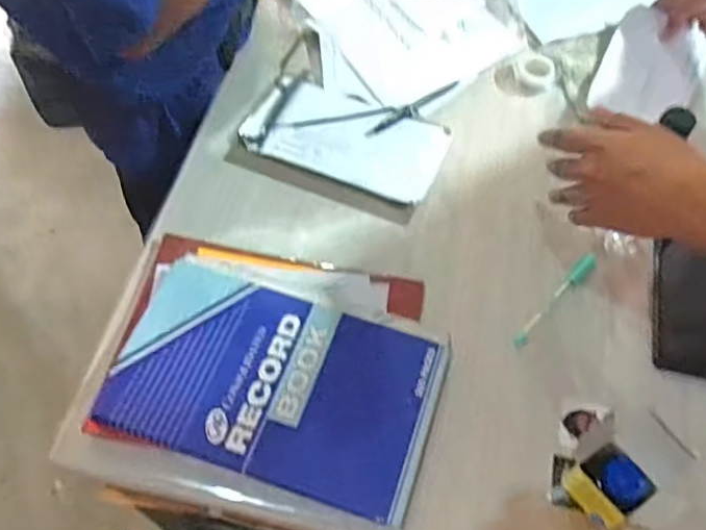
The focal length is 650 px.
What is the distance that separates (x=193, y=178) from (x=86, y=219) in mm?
1112

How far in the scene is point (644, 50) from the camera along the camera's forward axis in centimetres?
82.6

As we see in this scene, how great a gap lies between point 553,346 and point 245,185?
37.1cm

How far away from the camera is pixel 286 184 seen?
2.386 ft

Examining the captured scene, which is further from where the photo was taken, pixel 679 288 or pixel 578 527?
pixel 679 288

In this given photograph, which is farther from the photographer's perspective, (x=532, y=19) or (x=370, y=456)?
(x=532, y=19)

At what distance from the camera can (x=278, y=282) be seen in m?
0.639

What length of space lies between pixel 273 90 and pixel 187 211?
197mm

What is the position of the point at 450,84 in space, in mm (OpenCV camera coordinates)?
(122, -225, 810)

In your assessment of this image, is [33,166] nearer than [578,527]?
No

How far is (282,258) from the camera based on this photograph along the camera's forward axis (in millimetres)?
664

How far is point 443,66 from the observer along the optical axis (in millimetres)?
822

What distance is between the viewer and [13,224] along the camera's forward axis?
1.670 meters

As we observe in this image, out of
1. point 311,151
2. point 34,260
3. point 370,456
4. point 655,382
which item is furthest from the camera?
point 34,260

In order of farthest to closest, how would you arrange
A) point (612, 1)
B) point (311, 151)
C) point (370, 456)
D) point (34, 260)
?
point (34, 260) > point (612, 1) > point (311, 151) > point (370, 456)

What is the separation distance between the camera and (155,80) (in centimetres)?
74.3

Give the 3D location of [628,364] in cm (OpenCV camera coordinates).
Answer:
(27.0, 9.8, 62.9)

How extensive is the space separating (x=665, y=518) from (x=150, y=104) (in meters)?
0.679

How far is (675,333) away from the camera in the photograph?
0.647 meters

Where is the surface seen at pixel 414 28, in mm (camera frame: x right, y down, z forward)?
(82, -311, 855)

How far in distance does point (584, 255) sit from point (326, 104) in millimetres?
347

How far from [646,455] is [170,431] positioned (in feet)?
1.382

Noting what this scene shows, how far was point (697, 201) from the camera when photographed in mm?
462
